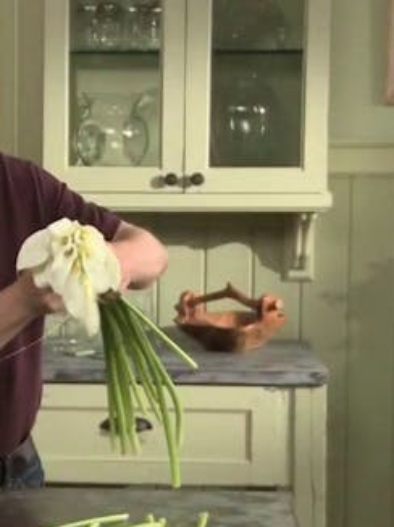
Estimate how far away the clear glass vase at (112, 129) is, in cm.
358.6
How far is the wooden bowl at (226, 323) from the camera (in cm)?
357.0
